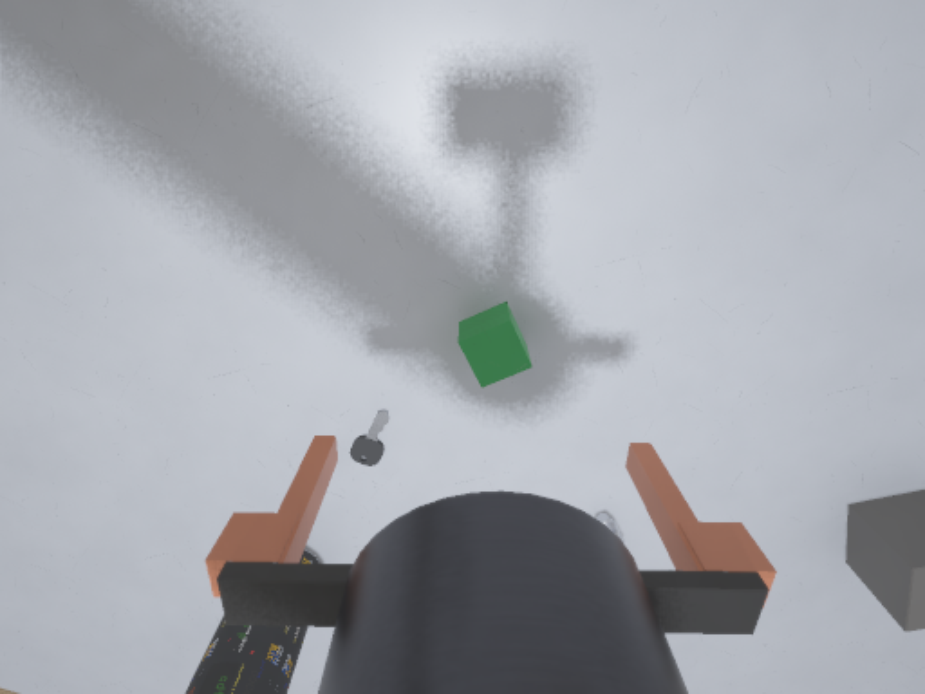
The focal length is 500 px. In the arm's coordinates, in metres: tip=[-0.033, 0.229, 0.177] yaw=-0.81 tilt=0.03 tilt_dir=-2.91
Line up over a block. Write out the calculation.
Block: at (494, 344)
Spot straight below the gripper: (478, 342)
Offset right in the image ≈ 0.008 m
Offset up in the image ≈ -0.001 m
Image right, in the arm's axes = (cos(yaw), sin(yaw)) = (cos(-0.81), sin(-0.81)) = (0.689, -0.724)
Image up, in the arm's axes = (-sin(yaw), cos(yaw)) = (0.724, 0.689)
Move = offset right × image right + offset up × image up = 0.008 × (0.689, -0.724) + (-0.001) × (0.724, 0.689) = (0.005, -0.006) m
Target = tip + move = (-0.033, 0.229) + (0.005, -0.006) = (-0.028, 0.223) m
Distance to move = √(0.005² + (-0.006)²) = 0.008 m
Already lined up (within 0.02 m)? 0.008 < 0.02, so yes
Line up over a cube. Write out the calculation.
Cube: at (891, 553)
Spot straight below the gripper: (478, 342)
Offset right in the image ≈ 0.255 m
Offset up in the image ≈ -0.128 m
Image right, in the arm's axes = (cos(yaw), sin(yaw)) = (cos(-0.81), sin(-0.81)) = (0.689, -0.724)
Image up, in the arm's axes = (-sin(yaw), cos(yaw)) = (0.724, 0.689)
Move = offset right × image right + offset up × image up = 0.255 × (0.689, -0.724) + (-0.128) × (0.724, 0.689) = (0.083, -0.273) m
Target = tip + move = (-0.033, 0.229) + (0.083, -0.273) = (0.050, -0.044) m
Distance to move = √(0.083² + (-0.273)²) = 0.285 m
Already lined up (within 0.02 m)? 0.285 ≥ 0.02, so no
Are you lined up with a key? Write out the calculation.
Key: at (371, 441)
Spot straight below the gripper: (478, 342)
Offset right in the image ≈ -0.064 m
Offset up in the image ≈ -0.082 m
Image right, in the arm's axes = (cos(yaw), sin(yaw)) = (cos(-0.81), sin(-0.81)) = (0.689, -0.724)
Image up, in the arm's axes = (-sin(yaw), cos(yaw)) = (0.724, 0.689)
Move = offset right × image right + offset up × image up = -0.064 × (0.689, -0.724) + (-0.082) × (0.724, 0.689) = (-0.103, -0.010) m
Target = tip + move = (-0.033, 0.229) + (-0.103, -0.010) = (-0.136, 0.219) m
Distance to move = √((-0.103)² + (-0.010)²) = 0.103 m
Lined up (within 0.02 m)? 0.103 ≥ 0.02, so no
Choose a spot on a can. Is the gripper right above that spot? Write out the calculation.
Can: at (250, 656)
Spot straight below the gripper: (478, 342)
Offset right in the image ≈ -0.122 m
Offset up in the image ≈ -0.171 m
Image right, in the arm's axes = (cos(yaw), sin(yaw)) = (cos(-0.81), sin(-0.81)) = (0.689, -0.724)
Image up, in the arm's axes = (-sin(yaw), cos(yaw)) = (0.724, 0.689)
Move = offset right × image right + offset up × image up = -0.122 × (0.689, -0.724) + (-0.171) × (0.724, 0.689) = (-0.208, -0.029) m
Target = tip + move = (-0.033, 0.229) + (-0.208, -0.029) = (-0.241, 0.200) m
Distance to move = √((-0.208)² + (-0.029)²) = 0.210 m
Lined up (within 0.02 m)? 0.210 ≥ 0.02, so no
